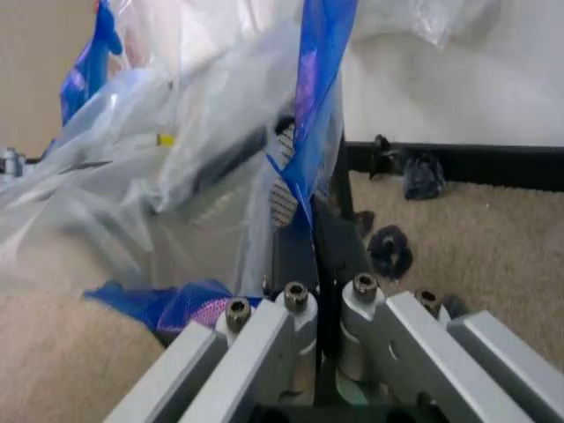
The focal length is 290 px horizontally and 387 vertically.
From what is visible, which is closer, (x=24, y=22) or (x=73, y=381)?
(x=73, y=381)

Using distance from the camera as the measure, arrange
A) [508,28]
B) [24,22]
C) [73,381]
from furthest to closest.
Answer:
[24,22] > [73,381] > [508,28]

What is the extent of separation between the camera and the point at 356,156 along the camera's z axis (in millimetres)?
569

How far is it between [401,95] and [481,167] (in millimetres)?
147

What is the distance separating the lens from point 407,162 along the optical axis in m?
0.49

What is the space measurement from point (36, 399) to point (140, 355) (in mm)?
205

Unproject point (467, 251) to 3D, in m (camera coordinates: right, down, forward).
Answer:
(0.254, 0.037, 0.383)

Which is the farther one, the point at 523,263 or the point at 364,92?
the point at 364,92

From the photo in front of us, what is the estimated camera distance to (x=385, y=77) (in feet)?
1.54

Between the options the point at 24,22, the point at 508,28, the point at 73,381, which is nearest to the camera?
the point at 508,28

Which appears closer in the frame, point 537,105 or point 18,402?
point 537,105

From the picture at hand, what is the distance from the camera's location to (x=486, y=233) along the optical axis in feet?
1.28

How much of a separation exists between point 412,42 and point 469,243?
22.8 cm

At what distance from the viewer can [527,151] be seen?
1.269 ft

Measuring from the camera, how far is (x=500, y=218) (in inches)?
15.57

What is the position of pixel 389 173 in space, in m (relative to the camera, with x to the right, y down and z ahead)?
(0.205, -0.058, 0.529)

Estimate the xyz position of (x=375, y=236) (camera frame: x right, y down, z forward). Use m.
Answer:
(0.154, 0.026, 0.457)

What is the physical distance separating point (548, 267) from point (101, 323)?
735mm

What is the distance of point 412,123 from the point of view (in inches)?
18.71

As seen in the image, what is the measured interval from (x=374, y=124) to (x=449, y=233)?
19.4 cm

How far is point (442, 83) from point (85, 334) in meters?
0.73

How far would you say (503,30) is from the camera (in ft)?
1.14

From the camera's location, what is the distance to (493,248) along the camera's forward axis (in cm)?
37.2
